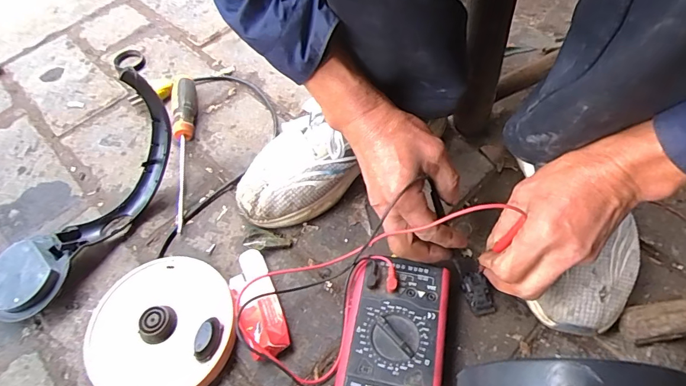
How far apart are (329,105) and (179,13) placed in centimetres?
52.7

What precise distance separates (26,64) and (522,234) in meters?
0.83

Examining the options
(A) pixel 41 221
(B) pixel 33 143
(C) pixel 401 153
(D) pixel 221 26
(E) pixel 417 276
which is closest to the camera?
(C) pixel 401 153

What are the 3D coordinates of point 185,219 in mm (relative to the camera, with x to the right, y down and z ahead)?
(-188, 32, 501)

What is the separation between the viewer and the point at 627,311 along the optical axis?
0.40m

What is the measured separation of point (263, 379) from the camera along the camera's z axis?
1.302ft

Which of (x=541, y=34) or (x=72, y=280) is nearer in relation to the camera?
(x=72, y=280)

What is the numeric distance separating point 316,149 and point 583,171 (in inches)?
9.66

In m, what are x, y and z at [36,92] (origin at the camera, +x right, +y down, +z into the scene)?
(-0.495, -0.162, 0.671)

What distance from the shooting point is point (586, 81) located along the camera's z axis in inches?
11.61

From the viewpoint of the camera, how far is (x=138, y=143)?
0.58m

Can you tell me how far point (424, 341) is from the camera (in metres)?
0.38

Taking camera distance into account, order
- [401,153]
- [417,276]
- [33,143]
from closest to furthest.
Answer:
[401,153], [417,276], [33,143]

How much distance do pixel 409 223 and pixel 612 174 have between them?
15.8cm

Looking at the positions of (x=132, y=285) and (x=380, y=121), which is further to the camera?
(x=132, y=285)

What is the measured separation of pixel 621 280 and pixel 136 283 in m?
0.47

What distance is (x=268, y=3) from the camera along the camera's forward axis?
1.065ft

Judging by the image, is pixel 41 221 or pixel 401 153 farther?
pixel 41 221

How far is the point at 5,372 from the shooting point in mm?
419

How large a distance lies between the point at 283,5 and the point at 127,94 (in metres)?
0.43

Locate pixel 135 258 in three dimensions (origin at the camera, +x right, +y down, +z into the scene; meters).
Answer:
(-0.237, 0.075, 0.480)

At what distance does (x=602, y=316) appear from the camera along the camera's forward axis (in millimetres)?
380

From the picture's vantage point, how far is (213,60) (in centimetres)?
66.9
